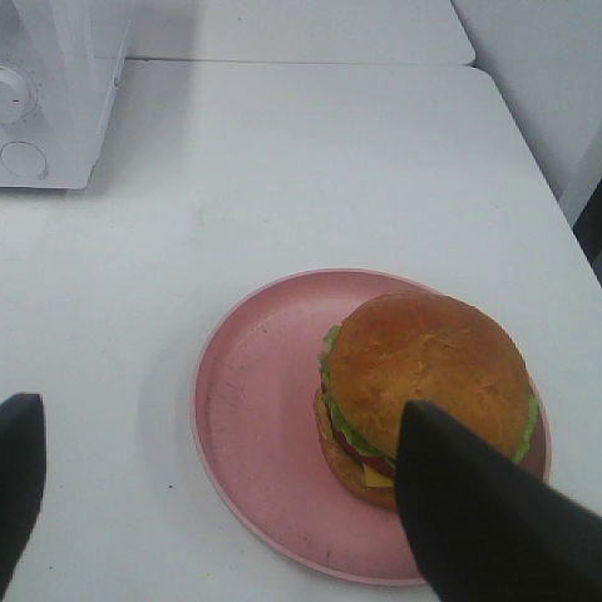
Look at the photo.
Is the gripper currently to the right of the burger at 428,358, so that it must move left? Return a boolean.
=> false
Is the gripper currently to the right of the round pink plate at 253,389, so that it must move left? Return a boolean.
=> false
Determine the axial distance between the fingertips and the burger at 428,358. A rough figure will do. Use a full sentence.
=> The forward offset of the burger at 428,358 from the gripper's fingertips along the gripper's pointing direction is 15cm.
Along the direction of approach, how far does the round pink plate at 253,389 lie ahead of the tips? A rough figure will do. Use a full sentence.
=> The axial distance from the jaws to the round pink plate at 253,389 is 25cm.
